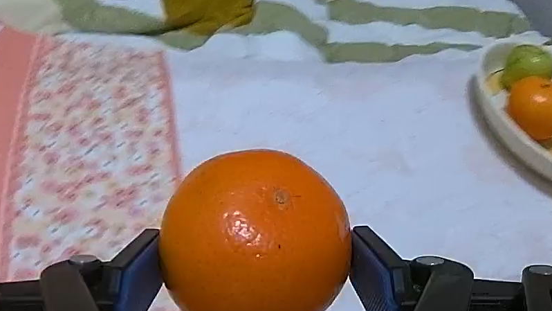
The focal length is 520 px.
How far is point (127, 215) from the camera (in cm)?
30.7
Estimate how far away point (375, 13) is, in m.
0.928
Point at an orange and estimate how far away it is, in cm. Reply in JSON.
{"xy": [254, 231], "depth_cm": 12.4}
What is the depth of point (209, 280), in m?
0.124
